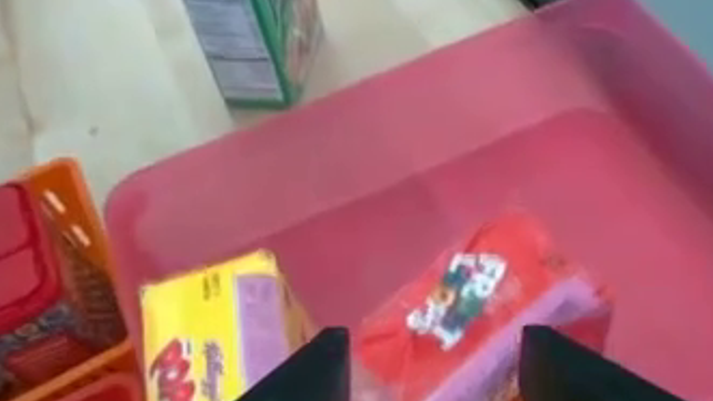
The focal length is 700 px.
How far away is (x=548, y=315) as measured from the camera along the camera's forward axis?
0.17 metres

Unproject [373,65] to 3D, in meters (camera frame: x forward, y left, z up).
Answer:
(0.409, -0.010, 0.078)

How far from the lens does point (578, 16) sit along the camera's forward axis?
0.32 meters

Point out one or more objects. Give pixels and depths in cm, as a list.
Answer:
- red packet [481, 350]: 16.9 cm

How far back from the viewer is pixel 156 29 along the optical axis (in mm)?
460

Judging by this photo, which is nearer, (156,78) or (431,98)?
(431,98)

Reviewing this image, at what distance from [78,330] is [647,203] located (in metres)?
0.26

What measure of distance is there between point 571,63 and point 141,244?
0.22m

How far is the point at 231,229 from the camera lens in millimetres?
340

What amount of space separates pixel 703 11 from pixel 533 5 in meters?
1.26

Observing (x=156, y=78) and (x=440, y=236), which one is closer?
(x=440, y=236)

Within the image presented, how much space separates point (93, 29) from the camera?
470 millimetres

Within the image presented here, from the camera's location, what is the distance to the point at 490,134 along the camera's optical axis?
14.12 inches

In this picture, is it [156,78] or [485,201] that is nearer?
[485,201]

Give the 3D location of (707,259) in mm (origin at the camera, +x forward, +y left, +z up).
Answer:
(304, -155, -26)

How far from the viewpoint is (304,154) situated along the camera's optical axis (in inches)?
12.77

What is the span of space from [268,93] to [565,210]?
169 millimetres

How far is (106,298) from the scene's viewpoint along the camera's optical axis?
305mm
